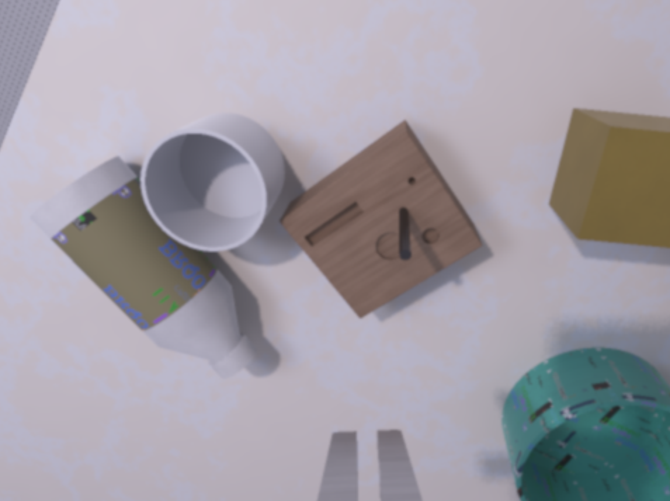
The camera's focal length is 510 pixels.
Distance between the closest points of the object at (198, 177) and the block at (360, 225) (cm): 0.8 cm
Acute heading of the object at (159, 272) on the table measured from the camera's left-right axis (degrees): 55 degrees
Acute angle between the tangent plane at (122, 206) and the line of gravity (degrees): 33 degrees
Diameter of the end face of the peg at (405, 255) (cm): 0.6 cm
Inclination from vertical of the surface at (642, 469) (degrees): 1 degree
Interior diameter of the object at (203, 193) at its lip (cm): 6.2 cm
